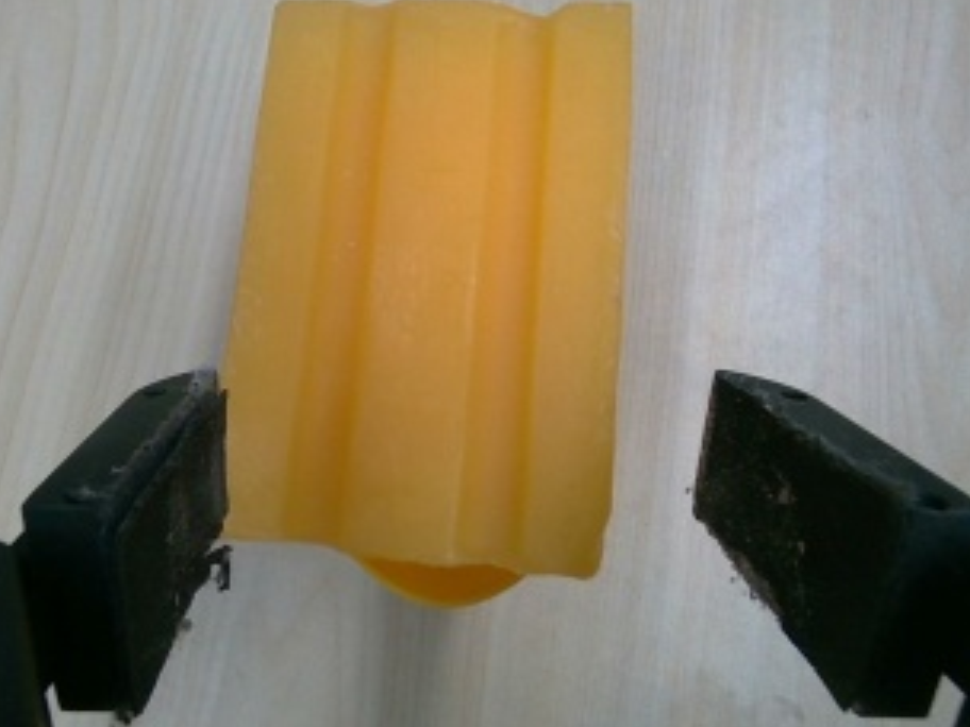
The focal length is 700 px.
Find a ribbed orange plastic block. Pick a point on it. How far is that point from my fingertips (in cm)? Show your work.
Where the fingertips would meet: pixel (461, 416), depth ≈ 11.4 cm
Ribbed orange plastic block: pixel (435, 291), depth ≈ 12.5 cm
Ahead = object depth − fingertip depth = 12.5 − 11.4 = 1.1 cm
Right of the fingertips ≈ -0.4 cm
Down from the fingertips ≈ -2.2 cm
Distance = √(ahead² + right² + down²) = √(1.1² + (-0.4)² + (-2.2)²) = 2.5 cm
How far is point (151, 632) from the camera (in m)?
0.07
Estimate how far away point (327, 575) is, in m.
0.20
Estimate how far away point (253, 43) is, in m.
0.24
